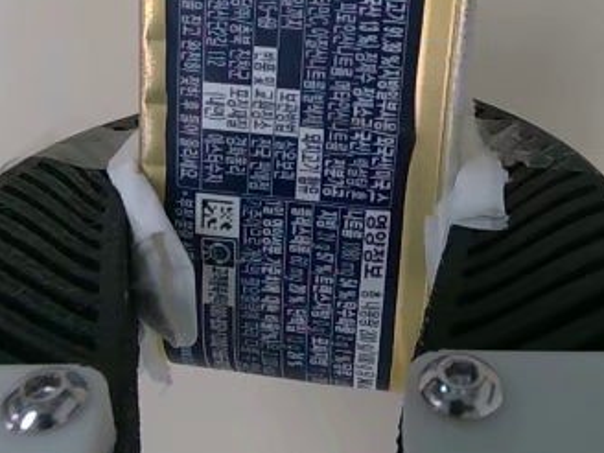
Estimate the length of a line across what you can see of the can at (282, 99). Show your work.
Actual size ≈ 4.5 cm
Edge pixels: (141, 92), (470, 110)
Size in pixels = sqrt((470 - 141)^2 + (110 - 92)^2) = 329 px
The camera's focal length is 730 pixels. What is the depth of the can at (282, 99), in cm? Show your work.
Depth = focal length * actual size / size in pixels = 730 * 4.5 / 329 = 10.0 cm
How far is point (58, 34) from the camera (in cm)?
20.6
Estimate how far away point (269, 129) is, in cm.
9.9
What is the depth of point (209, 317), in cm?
10.6
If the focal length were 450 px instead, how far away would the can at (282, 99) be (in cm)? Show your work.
Depth = focal length * actual size / size in pixels = 450 * 4.5 / 329 = 6.2 cm
